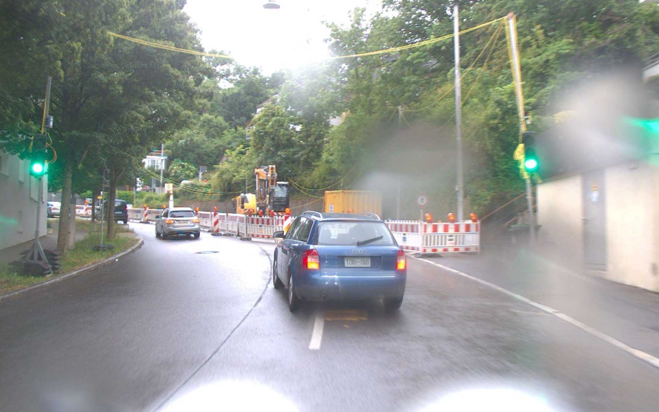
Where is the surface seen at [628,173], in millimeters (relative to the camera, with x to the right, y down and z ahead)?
(5798, -599, 11569)

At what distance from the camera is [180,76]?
634 inches

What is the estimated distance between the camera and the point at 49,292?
1232 cm

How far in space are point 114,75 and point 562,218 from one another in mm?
11640

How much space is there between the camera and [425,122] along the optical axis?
1024 inches

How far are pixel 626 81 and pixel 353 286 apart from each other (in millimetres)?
19648

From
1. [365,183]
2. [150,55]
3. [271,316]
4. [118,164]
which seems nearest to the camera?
[271,316]

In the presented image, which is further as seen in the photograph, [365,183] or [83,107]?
[365,183]

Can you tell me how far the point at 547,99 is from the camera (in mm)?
22865

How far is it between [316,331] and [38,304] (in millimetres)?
5812

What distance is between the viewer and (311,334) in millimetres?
7489

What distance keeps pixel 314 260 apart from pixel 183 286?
210 inches

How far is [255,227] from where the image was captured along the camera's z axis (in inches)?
1081

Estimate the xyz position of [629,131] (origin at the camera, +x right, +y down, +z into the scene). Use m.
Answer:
(5.75, -1.36, 11.44)

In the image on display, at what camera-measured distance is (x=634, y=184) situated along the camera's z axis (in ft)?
37.4

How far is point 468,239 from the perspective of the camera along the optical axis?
2113 centimetres

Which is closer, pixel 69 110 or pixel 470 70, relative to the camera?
pixel 69 110

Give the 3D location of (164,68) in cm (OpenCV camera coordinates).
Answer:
(-437, -348, 1616)

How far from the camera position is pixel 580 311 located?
8950 mm

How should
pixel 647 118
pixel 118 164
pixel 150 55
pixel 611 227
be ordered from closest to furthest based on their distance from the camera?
pixel 647 118 → pixel 611 227 → pixel 150 55 → pixel 118 164

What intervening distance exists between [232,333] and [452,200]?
1717 cm

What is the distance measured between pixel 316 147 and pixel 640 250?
32.5 meters

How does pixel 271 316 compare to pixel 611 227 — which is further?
pixel 611 227
